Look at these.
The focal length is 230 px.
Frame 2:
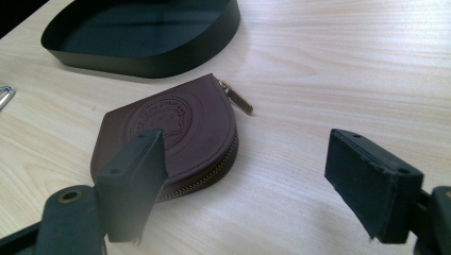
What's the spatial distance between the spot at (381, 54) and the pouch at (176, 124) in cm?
16.7
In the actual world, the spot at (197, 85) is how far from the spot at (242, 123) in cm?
4.7
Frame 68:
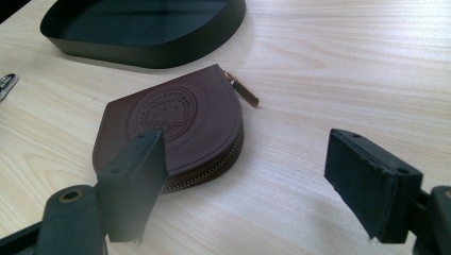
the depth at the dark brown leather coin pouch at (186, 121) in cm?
15.6
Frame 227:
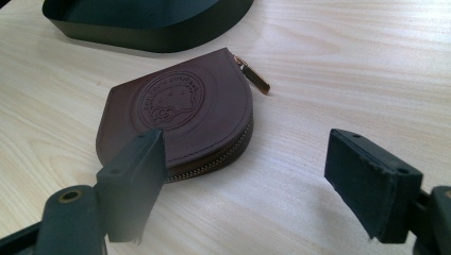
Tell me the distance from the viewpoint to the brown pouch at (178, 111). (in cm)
14.9
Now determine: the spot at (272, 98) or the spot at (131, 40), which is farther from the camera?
spot at (131, 40)
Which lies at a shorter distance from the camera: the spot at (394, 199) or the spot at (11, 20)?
spot at (394, 199)
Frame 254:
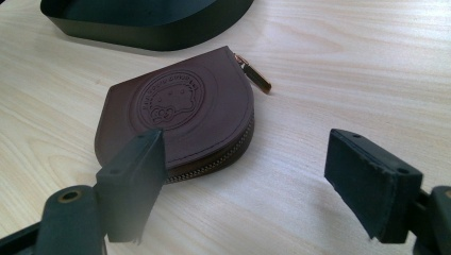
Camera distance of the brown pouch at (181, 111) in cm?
14.6
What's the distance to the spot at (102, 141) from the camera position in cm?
15.0
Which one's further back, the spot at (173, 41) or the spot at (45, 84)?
spot at (45, 84)
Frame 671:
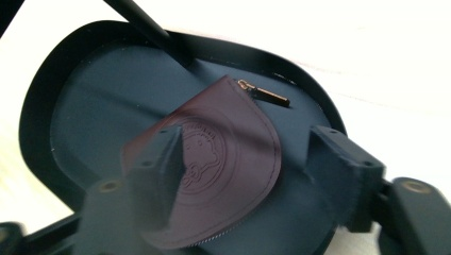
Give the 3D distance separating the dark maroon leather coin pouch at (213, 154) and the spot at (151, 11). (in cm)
18.2
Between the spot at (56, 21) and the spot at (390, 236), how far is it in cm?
40.0
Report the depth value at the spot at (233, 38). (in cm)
19.1
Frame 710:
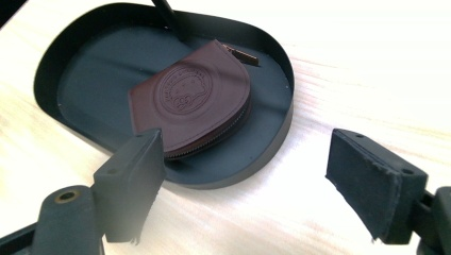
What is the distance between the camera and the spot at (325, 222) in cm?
15.8
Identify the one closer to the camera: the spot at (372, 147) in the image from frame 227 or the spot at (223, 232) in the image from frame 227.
spot at (372, 147) in the image from frame 227
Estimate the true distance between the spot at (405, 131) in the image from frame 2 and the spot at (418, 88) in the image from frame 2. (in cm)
3.7
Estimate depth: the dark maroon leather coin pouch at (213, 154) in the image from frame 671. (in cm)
13.9
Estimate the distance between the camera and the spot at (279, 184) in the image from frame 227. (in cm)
13.7
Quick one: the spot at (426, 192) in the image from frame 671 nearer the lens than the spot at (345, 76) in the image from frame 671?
Yes
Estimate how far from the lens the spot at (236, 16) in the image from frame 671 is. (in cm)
19.6
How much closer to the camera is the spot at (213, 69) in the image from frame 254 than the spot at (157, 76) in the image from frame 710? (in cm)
5.2
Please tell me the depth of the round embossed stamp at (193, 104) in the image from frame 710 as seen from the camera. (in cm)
18.9
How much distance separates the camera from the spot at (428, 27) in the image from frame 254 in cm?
15.8
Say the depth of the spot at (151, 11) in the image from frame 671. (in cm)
23.8
